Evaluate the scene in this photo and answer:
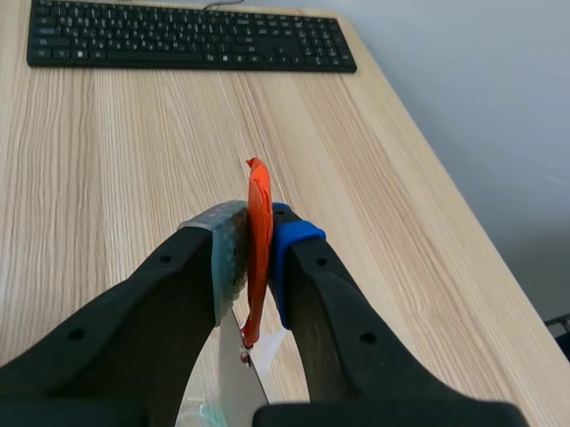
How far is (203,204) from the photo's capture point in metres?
0.38

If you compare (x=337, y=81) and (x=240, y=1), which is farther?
(x=240, y=1)

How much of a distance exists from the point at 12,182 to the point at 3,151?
0.04 m

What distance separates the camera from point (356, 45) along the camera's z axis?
1.957 ft

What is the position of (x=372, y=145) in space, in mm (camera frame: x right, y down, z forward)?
(109, -84, 476)

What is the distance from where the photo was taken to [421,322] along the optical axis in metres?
0.36

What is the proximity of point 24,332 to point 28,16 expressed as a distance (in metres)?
0.41

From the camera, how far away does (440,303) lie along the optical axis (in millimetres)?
371

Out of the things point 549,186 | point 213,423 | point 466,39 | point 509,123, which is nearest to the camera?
point 213,423

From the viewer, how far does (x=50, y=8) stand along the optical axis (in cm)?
47.0

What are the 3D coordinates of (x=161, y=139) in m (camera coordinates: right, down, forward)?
(-0.133, -0.079, 0.415)

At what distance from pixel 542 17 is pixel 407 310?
465 millimetres

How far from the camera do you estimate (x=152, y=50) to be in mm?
474

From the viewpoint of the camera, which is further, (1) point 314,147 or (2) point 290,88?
(2) point 290,88

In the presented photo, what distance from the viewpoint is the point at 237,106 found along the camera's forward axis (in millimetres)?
467

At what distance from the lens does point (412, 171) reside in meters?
0.47

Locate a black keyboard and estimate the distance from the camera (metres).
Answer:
[188,36], 0.499 metres

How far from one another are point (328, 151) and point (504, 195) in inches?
18.88
